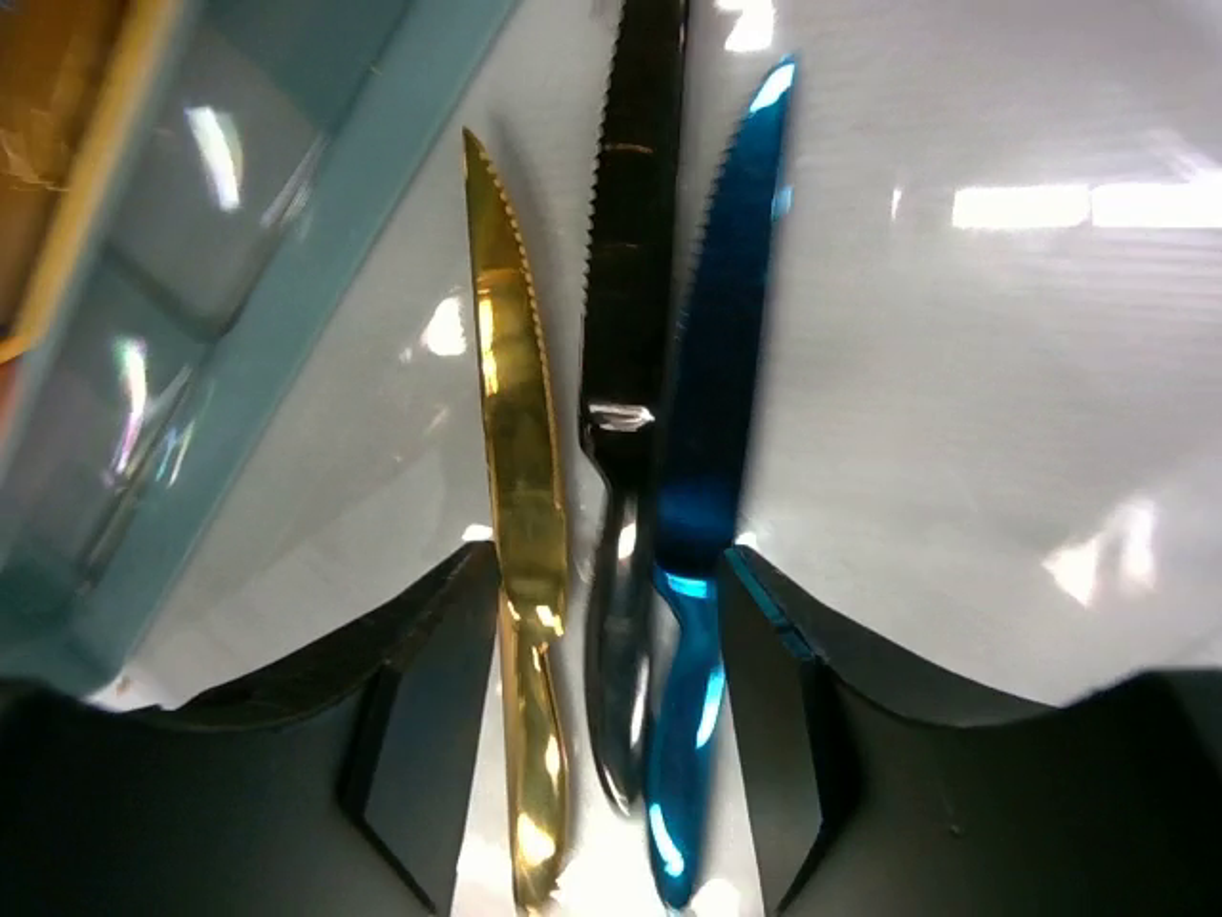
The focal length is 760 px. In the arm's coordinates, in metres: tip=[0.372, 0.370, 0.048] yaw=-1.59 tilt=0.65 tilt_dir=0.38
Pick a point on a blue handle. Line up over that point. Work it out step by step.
Blue handle: pixel (680, 749)
Where the gripper would land: (643, 511)
Gap right in the image: about 0.009 m
Gap up in the image: about -0.066 m
Image right, in the arm's axes = (cos(yaw), sin(yaw)) = (cos(-1.59), sin(-1.59)) = (-0.019, -1.000)
Image up, in the arm's axes = (-sin(yaw), cos(yaw)) = (1.000, -0.019)
Move = gap right * image right + gap up * image up = 0.009 * (-0.019, -1.000) + (-0.066) * (1.000, -0.019) = (-0.066, -0.008) m
Target = tip + move = (0.372, 0.370) + (-0.066, -0.008) = (0.306, 0.362) m
Length of the move = sqrt((-0.066)^2 + (-0.008)^2) = 0.066 m
Lined up to begin with (within 0.02 m)? 0.066 >= 0.02, so no
